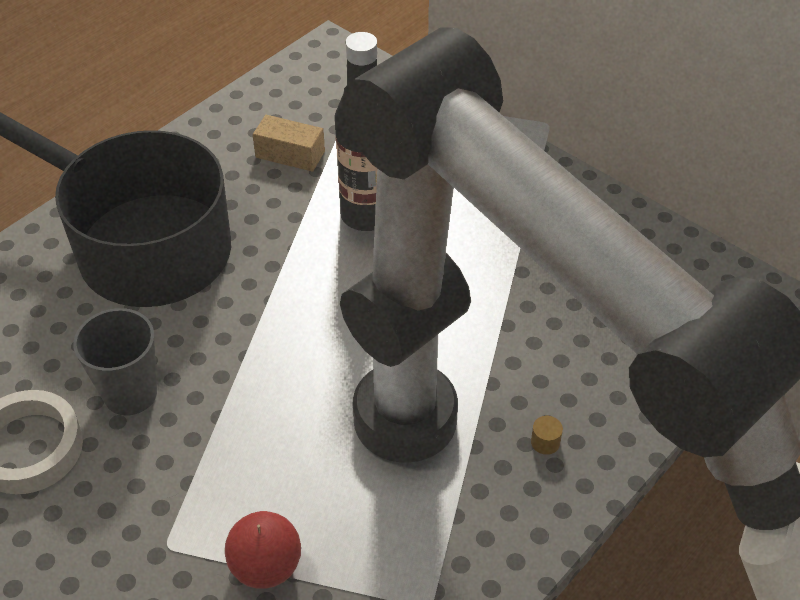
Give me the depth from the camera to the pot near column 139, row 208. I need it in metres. 1.29 m or so.
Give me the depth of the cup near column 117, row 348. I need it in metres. 1.11 m or so.
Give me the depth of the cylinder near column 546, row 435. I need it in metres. 1.06 m or so.
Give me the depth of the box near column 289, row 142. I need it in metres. 1.31 m or so.
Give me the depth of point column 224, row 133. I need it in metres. 1.37 m or so.
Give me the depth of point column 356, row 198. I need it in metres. 1.23 m or so.
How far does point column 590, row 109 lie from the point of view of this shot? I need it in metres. The camera is 1.60 m from point column 590, row 109.
